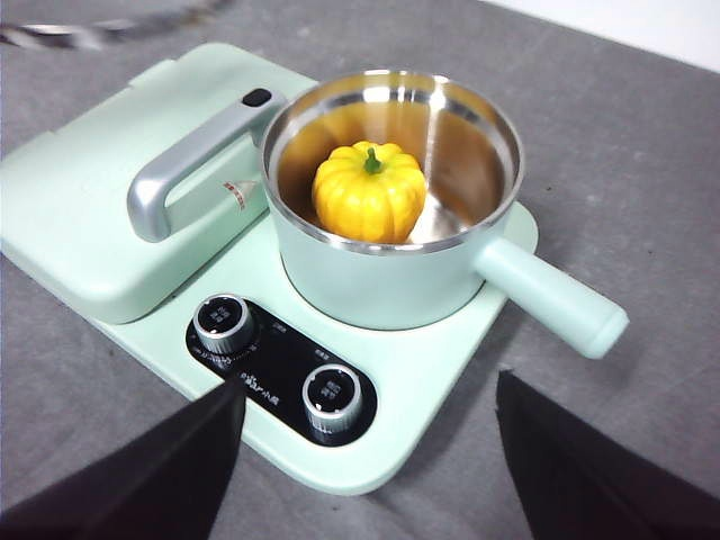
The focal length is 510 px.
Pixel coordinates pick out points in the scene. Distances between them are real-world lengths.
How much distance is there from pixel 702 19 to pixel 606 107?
0.532ft

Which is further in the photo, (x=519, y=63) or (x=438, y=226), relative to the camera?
(x=519, y=63)

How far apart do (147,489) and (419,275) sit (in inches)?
8.39

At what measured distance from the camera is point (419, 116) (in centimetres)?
35.2

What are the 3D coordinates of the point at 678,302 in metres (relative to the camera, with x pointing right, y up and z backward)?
(0.248, -0.027, -0.407)

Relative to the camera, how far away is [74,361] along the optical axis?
14.66 inches

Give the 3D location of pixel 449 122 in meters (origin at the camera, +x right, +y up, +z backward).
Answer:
(0.054, 0.099, -0.342)

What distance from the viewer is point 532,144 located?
0.52 metres

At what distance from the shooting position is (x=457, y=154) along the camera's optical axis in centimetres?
34.8

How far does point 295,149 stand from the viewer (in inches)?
13.21

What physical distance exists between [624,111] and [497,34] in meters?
0.20

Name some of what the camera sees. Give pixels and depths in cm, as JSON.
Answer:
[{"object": "steamer", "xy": [377, 281], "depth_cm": 28.5}, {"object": "pumpkin", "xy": [369, 191], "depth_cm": 33.4}]

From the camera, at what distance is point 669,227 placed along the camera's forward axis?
0.45m

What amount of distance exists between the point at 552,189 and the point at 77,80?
0.54 meters

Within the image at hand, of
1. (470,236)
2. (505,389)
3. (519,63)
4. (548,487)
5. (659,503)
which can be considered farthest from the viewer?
(519,63)

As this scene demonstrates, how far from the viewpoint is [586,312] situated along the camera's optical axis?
0.26m

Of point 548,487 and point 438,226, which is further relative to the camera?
point 438,226

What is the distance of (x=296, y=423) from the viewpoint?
0.29m
